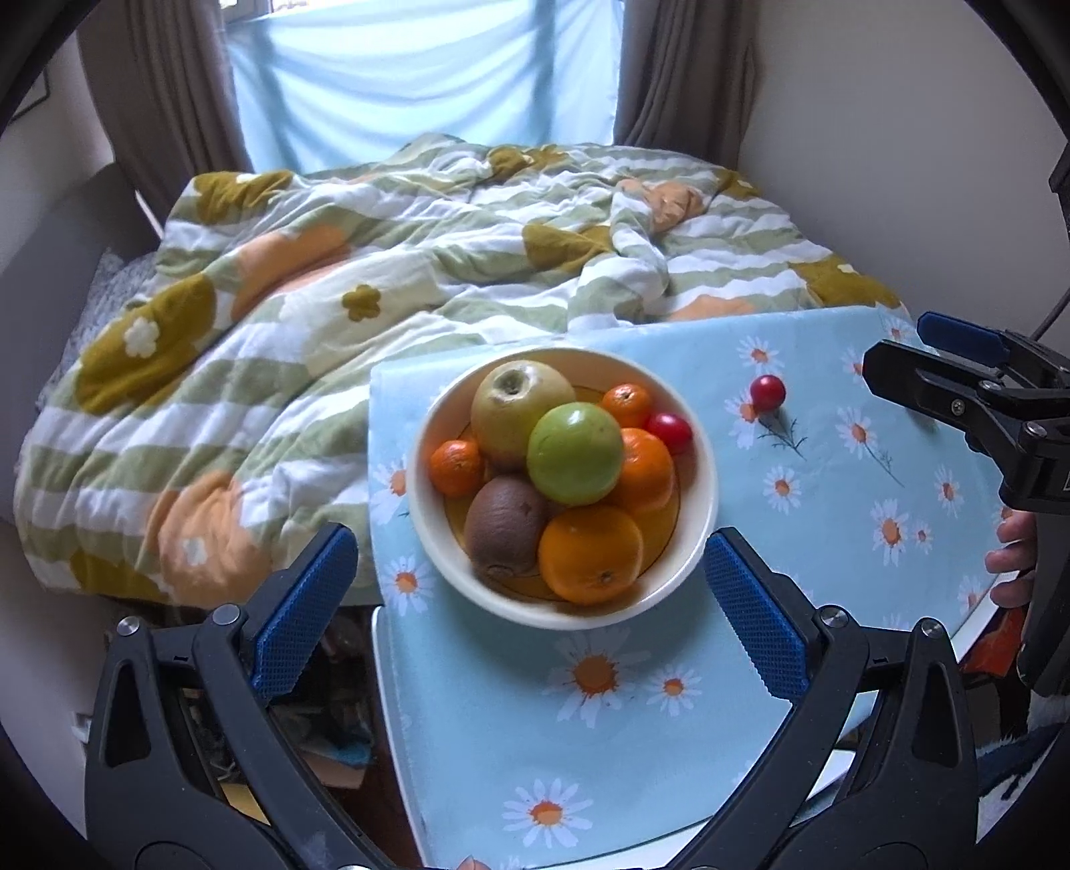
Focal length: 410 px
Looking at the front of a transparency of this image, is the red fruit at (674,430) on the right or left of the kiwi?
right
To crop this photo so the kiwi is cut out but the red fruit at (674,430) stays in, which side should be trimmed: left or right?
left
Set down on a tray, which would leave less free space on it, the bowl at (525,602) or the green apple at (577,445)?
the bowl
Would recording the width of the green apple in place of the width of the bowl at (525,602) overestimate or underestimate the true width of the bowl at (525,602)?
underestimate
